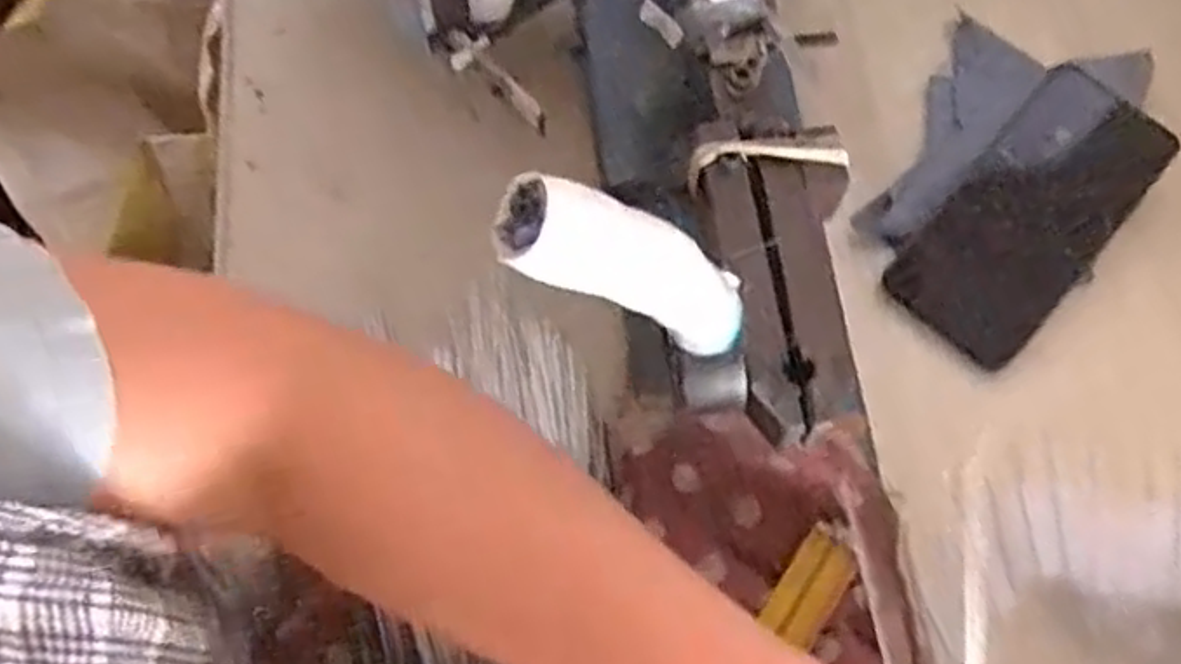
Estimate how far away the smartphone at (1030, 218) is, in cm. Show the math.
Opposite edges: (1133, 104), (935, 335)
Physical size across the view: about 15.6 cm
Size in the image = sqrt((1133 - 935)^2 + (335 - 104)^2) = 304 px
Focal length: about 1040 px
Distance = focal length * physical size / size in the image = 1040 * 15.6 / 304 = 53.4 cm
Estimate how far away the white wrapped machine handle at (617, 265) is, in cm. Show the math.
Opposite edges: (499, 203), (742, 317)
Physical size across the view: about 7.5 cm
Size in the image = sqrt((742 - 499)^2 + (317 - 203)^2) = 268 px
Distance = focal length * physical size / size in the image = 1040 * 7.5 / 268 = 29.1 cm
